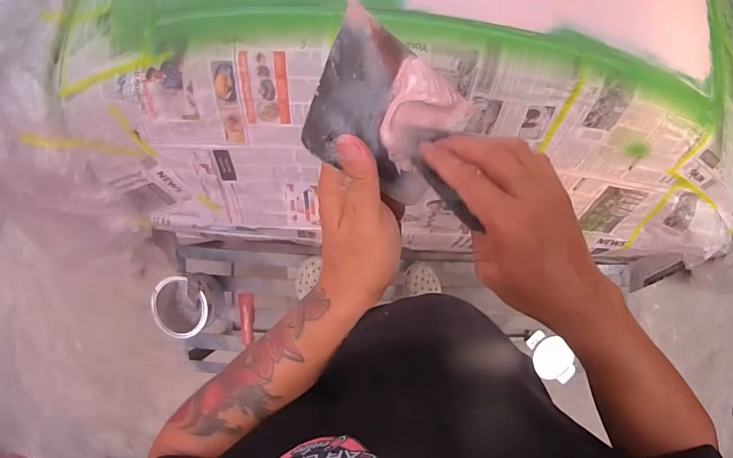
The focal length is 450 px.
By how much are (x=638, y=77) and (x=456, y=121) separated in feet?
2.355

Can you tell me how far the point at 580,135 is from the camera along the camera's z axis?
0.912 m

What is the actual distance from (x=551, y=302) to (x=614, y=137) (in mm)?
848

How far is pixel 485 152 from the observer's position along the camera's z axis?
0.274 metres

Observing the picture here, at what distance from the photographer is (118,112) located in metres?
0.876

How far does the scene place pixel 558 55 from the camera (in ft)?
2.508

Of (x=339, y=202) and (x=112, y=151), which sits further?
(x=112, y=151)

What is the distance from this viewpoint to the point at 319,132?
26.4 centimetres

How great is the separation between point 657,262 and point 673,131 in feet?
2.582

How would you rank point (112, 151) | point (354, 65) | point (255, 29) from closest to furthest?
point (354, 65) → point (255, 29) → point (112, 151)

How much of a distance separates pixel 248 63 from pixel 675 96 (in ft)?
3.075

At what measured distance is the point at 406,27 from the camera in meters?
0.747

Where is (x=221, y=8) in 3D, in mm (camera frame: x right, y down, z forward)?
(-282, -403, 735)

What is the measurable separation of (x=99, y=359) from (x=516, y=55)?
8.149 ft

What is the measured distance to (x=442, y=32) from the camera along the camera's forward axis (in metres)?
0.749

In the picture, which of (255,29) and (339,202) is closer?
(339,202)

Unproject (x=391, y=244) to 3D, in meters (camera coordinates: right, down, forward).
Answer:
(0.016, 0.010, 0.285)

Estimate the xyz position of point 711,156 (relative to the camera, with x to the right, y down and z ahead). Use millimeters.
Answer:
(914, -190, 928)

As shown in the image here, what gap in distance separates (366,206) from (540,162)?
4.72 inches

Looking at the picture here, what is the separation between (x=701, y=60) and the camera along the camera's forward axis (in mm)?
848

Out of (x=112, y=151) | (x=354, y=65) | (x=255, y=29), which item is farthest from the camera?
(x=112, y=151)

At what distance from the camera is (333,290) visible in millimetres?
301
